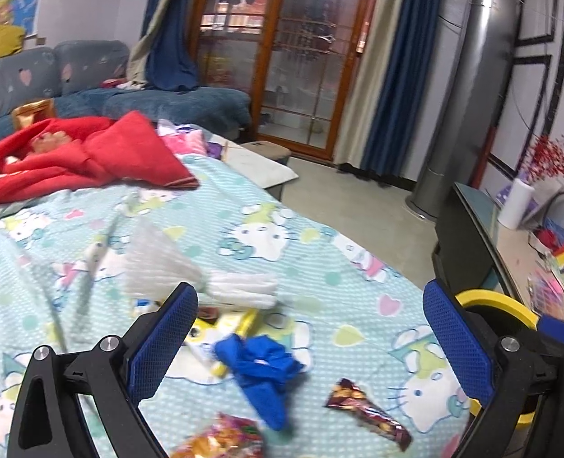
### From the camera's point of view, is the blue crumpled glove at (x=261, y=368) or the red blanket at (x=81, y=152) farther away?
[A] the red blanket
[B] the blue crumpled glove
[A] the red blanket

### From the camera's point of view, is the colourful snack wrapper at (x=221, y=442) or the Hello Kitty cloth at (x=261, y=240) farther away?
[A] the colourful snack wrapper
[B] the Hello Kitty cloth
[B] the Hello Kitty cloth

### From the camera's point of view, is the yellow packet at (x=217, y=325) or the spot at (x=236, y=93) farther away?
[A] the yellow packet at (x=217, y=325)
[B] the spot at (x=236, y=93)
[B] the spot at (x=236, y=93)

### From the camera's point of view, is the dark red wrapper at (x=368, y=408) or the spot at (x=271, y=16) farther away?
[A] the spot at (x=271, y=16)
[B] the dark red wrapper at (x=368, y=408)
[A] the spot at (x=271, y=16)

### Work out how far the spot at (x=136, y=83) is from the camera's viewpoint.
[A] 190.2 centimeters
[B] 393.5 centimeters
[A] 190.2 centimeters

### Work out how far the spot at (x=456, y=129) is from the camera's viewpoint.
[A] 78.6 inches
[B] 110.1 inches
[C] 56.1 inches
[C] 56.1 inches

